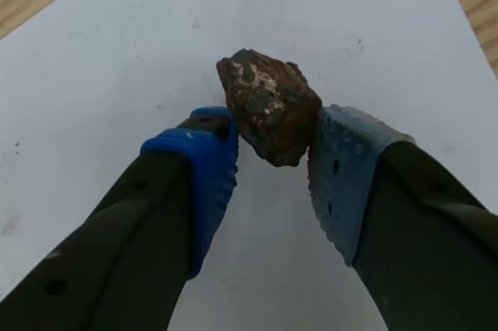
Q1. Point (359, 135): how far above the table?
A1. Relative to the table, the height of point (359, 135) is 0.021 m.

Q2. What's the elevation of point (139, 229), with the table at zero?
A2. Measured up from the table, point (139, 229) is at 0.050 m.

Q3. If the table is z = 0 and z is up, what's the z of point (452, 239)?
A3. Point (452, 239) is 0.056 m above the table.

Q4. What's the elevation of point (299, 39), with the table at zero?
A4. Relative to the table, the height of point (299, 39) is 0.000 m.

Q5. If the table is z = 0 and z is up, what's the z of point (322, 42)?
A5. Point (322, 42) is 0.000 m above the table.

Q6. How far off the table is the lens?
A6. The lens's height over the table is 0.132 m.

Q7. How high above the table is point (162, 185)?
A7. Point (162, 185) is 0.034 m above the table.

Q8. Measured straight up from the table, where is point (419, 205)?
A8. Measured up from the table, point (419, 205) is at 0.046 m.

